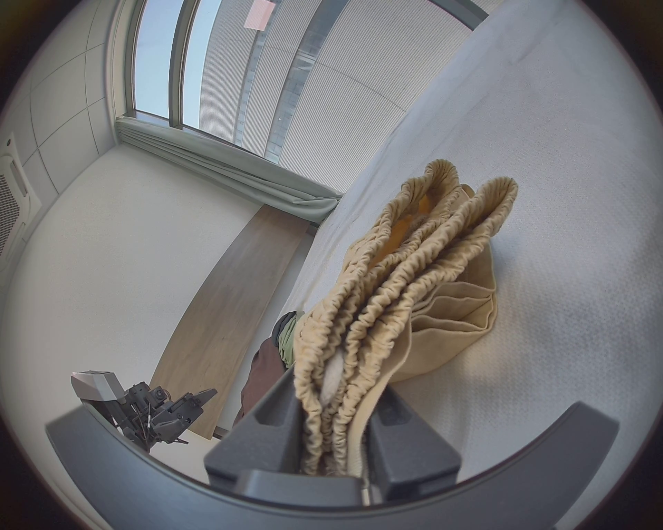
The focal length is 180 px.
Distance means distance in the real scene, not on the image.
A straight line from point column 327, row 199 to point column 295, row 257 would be 0.435 m long.
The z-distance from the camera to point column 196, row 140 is 0.934 m.
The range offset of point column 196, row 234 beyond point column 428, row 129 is 0.723 m.
